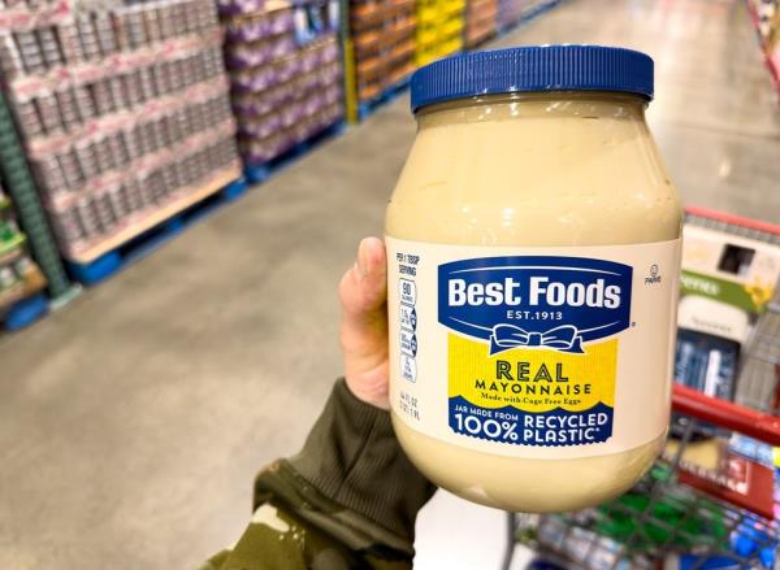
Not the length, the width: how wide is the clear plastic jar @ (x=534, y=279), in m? 0.129 meters.
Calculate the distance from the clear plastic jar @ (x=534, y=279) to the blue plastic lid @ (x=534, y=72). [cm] 9.3 centimeters.
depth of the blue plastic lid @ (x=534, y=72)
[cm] 35.2 centimeters.
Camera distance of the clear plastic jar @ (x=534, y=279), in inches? 13.5 inches.
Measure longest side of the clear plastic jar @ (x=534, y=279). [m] 0.208 meters.
